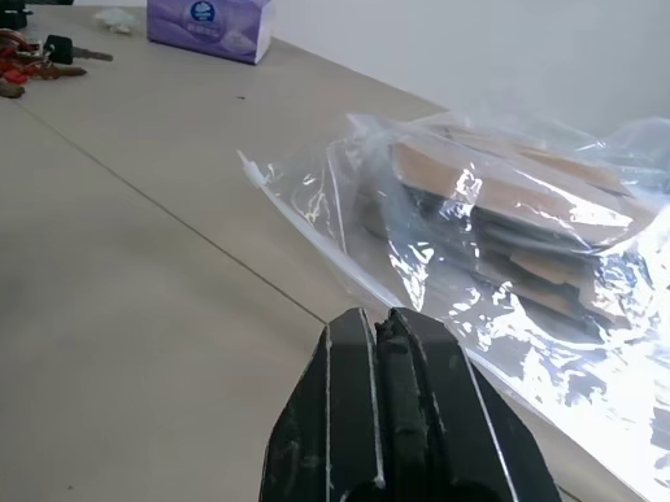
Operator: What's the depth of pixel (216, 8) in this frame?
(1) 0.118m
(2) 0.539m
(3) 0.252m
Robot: 2
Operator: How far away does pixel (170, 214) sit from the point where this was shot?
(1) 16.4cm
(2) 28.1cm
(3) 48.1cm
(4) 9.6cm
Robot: 2
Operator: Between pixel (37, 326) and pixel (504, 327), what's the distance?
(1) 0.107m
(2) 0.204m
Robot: 2
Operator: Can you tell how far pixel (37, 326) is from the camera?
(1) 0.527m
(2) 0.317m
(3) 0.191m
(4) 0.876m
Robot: 3
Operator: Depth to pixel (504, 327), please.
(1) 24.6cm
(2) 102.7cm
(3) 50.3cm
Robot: 1
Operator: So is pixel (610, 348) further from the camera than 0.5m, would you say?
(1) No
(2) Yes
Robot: 1
